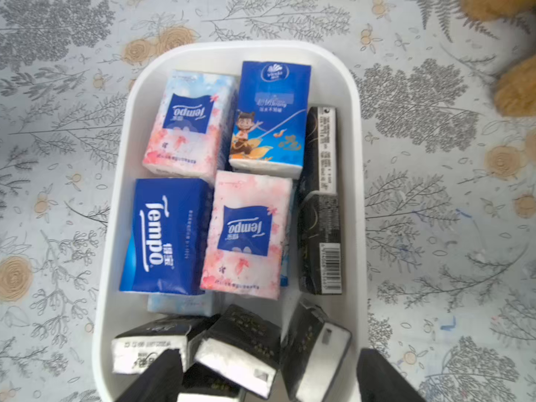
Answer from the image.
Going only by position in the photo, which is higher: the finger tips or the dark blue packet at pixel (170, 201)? the dark blue packet at pixel (170, 201)
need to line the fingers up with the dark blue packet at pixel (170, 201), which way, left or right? left
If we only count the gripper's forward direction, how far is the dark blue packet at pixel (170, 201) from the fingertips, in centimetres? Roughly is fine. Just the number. 9
